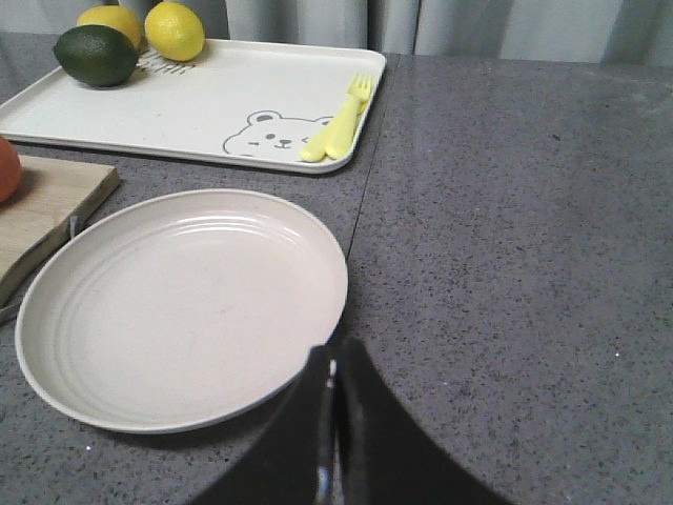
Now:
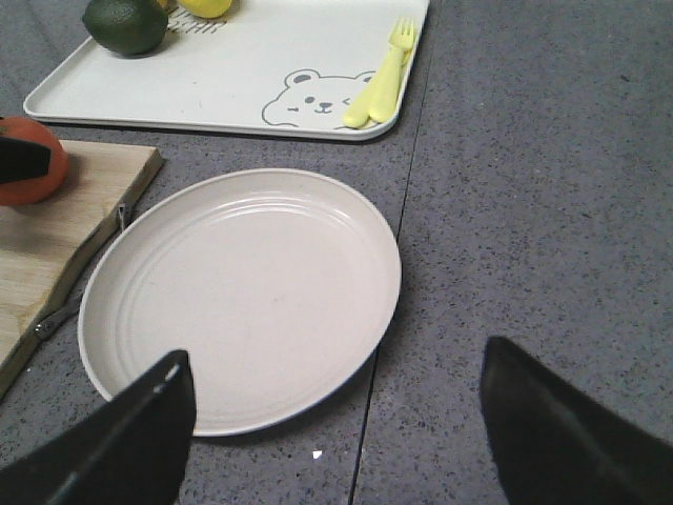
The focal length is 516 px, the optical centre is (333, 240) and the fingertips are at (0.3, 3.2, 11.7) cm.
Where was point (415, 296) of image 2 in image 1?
[361, 313]
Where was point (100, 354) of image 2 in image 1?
[38, 356]
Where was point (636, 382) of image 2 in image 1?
[562, 395]
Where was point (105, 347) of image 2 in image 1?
[44, 350]
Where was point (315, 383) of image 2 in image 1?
[256, 389]
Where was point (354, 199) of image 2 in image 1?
[307, 220]
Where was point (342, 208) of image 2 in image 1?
[294, 229]
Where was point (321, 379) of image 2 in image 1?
[262, 385]
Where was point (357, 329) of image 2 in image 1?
[301, 339]
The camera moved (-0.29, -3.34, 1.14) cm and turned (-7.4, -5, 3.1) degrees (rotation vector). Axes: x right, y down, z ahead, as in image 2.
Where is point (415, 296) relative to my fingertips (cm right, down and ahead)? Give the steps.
In image 1: (361, 313)
Lens distortion: small
Corrected for the turn = (361, 313) rotated by (7.4, 5, -3.1) degrees = (408, 243)
Disparity in y = 243 - 296 = -53 px
Pixels from centre = 243 - 240 = 3 px
Depth = (focal length · move down - pixels from centre · move ahead) / disparity = (516 · (-3.34) - 3 · 1.14) / (-53) = (-1723.44 - 3.42) / (-53) = -1726.86 / (-53) = 32.6 cm
Right of the camera = (x - centre x) · depth / focal length = (415 - 333) · 32.6 / 516 = 5.2 cm
Down from the camera = (y - centre y) · depth / focal length = (296 - 240) · 32.6 / 516 = 3.5 cm
From the fingertips = (right, down, depth) - fingertips = (5.2, 3.5, 32.6) - (0.3, 3.2, 11.7) = (4.9, 0.3, 20.9) cm
Between the fingers? no
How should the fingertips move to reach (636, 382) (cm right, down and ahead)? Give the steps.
In image 1: (562, 395)
Lens distortion: small
Corrected for the turn = (562, 395) rotated by (7.4, 5, -3.1) degrees = (617, 316)
Disparity in y = 316 - 382 = -66 px
Pixels from centre = 316 - 240 = 76 px
Depth = (focal length · move down - pixels from centre · move ahead) / disparity = (516 · (-3.34) - 76 · 1.14) / (-66) = (-1723.44 - 86.64) / (-66) = -1810.08 / (-66) = 27.4 cm
Right of the camera ≈ 15.9 cm
Down from the camera ≈ 7.4 cm
From the fingertips = (right, down, depth) - fingertips = (15.9, 7.4, 27.4) - (0.3, 3.2, 11.7) = (15.6, 4.2, 15.7) cm
Between the fingers? no
